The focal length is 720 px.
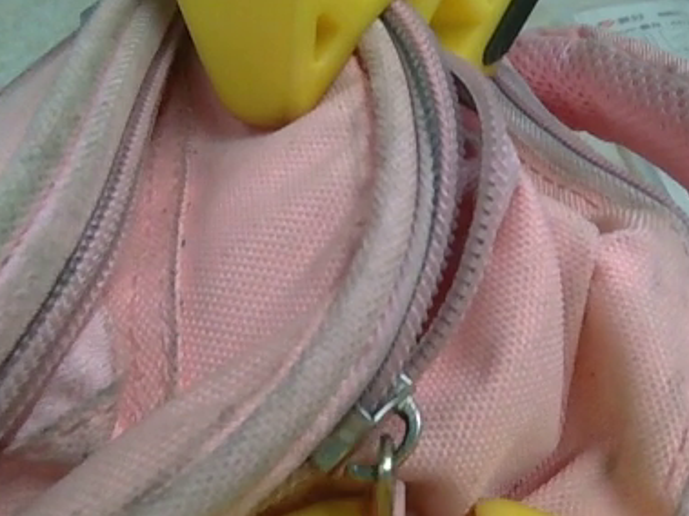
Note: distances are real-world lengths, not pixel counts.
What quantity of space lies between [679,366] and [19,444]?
7.5 cm

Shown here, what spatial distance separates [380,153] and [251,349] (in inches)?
1.07

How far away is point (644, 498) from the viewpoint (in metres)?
0.081

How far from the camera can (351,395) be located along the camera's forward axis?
0.243 ft

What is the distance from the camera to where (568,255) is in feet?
0.286

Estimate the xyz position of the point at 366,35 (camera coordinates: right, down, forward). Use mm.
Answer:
(3, -29, 95)

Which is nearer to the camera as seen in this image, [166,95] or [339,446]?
[339,446]

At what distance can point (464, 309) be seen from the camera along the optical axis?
0.079 m

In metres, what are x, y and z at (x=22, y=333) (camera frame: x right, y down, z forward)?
(-0.034, 0.008, 0.079)

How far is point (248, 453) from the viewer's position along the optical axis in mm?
71

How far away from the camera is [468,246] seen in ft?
0.265

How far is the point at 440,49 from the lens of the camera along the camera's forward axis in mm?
93

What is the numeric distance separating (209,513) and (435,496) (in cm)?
2.5

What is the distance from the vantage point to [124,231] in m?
0.088

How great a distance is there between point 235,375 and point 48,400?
2.1cm

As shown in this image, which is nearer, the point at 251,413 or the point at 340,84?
the point at 251,413

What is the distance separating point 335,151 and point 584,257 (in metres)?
0.034

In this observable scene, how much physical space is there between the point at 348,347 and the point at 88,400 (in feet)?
0.094

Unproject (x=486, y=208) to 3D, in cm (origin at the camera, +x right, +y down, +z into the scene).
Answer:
(1.7, -0.6, 8.2)

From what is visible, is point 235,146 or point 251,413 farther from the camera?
point 235,146

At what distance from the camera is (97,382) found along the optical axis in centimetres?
7.9
